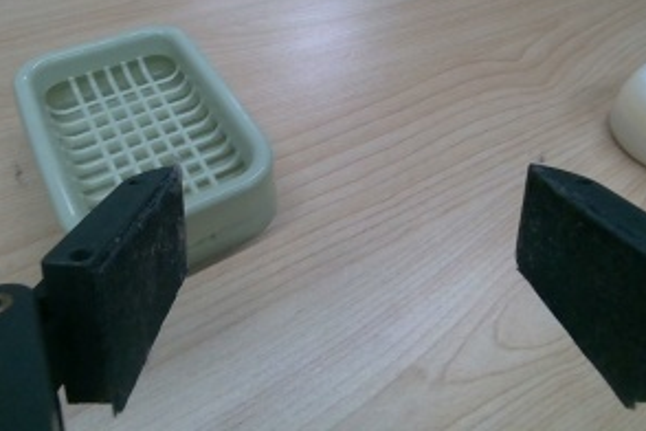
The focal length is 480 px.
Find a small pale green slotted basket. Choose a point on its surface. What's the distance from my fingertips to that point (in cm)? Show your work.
Where the fingertips would meet: pixel (344, 199), depth: about 11.4 cm
Small pale green slotted basket: pixel (130, 106), depth: about 23.0 cm
Forward = object depth - fingertip depth = 23.0 - 11.4 = 11.6 cm
Right of the fingertips: about -9.3 cm
Down from the fingertips: about -3.7 cm
Total distance = sqrt(forward^2 + right^2 + down^2) = sqrt(11.6^2 + (-9.3)^2 + (-3.7)^2) = 15.3 cm
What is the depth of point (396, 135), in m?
0.252
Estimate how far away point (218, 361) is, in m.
0.172
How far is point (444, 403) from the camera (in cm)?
16.7
